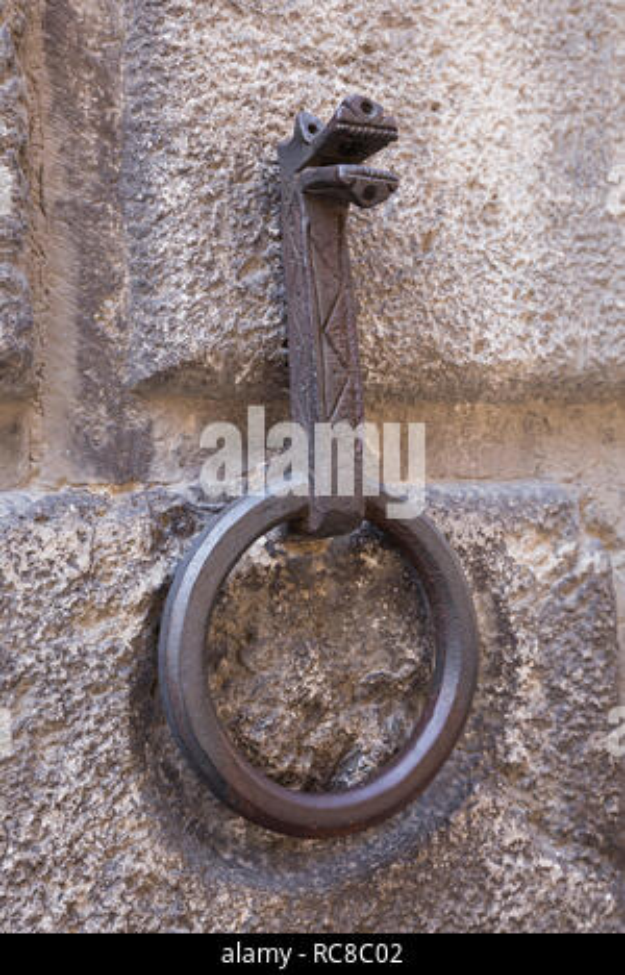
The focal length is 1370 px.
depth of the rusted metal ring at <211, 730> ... 71.2 centimeters
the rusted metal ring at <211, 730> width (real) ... 18.4 centimeters
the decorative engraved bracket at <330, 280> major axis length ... 24.4 centimeters
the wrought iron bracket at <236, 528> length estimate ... 40.7 centimeters
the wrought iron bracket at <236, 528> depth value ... 73.1 centimeters
